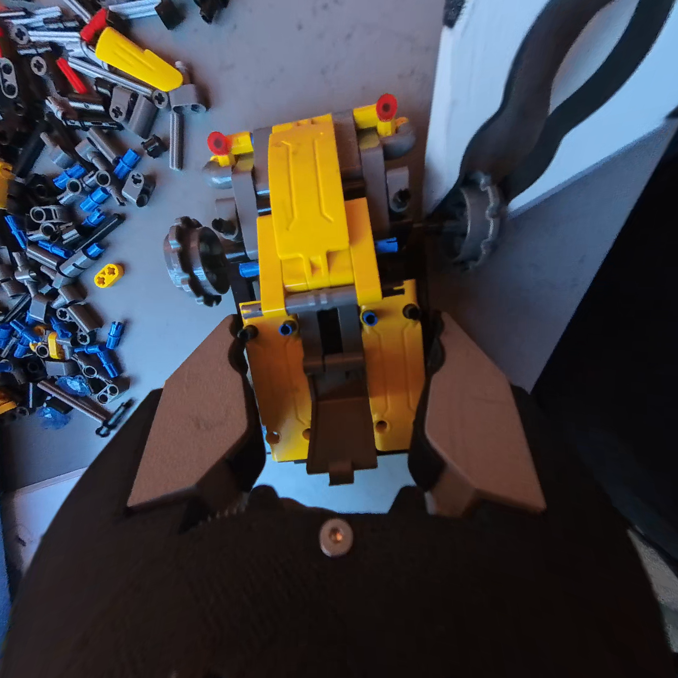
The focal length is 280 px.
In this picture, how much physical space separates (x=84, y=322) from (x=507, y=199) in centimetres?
21.2

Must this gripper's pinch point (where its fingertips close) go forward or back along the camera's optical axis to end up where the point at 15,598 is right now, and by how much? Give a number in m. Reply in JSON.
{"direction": "forward", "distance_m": 0.042}

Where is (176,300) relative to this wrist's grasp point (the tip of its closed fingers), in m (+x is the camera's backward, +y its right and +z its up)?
(-0.003, -0.089, 0.006)

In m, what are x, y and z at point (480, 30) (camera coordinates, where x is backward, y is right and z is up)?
(-0.078, 0.039, 0.084)

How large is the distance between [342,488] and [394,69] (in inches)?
8.70

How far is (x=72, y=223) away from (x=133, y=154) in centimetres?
4.8

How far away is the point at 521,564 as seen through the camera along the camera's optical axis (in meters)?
0.05

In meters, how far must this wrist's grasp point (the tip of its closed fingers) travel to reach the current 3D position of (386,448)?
0.07

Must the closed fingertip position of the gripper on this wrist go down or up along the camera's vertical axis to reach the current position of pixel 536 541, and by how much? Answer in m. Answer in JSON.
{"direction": "down", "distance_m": 0.053}

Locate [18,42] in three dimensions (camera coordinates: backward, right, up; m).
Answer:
(-0.130, -0.146, 0.135)

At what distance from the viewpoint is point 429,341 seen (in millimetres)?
125

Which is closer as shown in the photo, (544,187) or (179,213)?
(544,187)

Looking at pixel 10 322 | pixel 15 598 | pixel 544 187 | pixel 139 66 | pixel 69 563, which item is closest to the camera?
pixel 69 563

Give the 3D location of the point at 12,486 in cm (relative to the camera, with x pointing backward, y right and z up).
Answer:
(-18.2, -21.0, -9.4)

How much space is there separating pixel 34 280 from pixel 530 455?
0.23m

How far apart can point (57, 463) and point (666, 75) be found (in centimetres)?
31.9

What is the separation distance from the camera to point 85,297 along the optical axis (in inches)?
6.17

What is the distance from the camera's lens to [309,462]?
9.5 cm

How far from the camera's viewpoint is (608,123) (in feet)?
0.28

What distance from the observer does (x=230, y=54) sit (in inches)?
5.17

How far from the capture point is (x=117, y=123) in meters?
0.14

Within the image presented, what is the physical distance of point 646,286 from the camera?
0.18m

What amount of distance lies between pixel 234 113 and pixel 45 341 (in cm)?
15.7

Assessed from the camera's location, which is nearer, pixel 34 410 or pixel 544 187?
pixel 544 187

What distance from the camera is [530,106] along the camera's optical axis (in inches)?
5.13

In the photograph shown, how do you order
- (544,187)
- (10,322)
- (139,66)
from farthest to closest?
(10,322), (139,66), (544,187)
